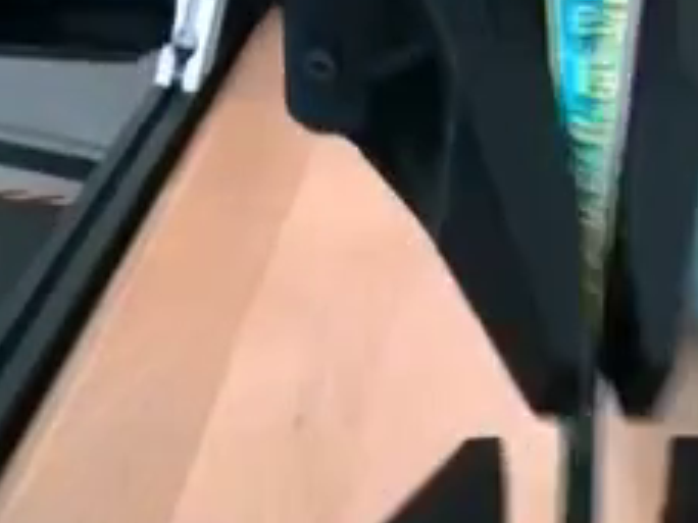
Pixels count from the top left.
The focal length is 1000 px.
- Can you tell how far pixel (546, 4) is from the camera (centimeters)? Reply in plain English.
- The estimated depth of pixel (546, 4) from the camera is 10.5 centimeters.
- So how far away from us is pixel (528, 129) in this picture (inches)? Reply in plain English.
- The depth of pixel (528, 129) is 4.0 inches.
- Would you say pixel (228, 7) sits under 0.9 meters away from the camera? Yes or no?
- yes
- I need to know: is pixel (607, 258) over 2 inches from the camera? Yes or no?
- yes
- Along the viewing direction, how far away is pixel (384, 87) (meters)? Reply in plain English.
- The z-distance from the camera to pixel (384, 87) is 0.141 meters.
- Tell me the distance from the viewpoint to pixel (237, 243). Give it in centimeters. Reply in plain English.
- From the viewpoint of this photo, pixel (237, 243) is 38.6 centimeters away.
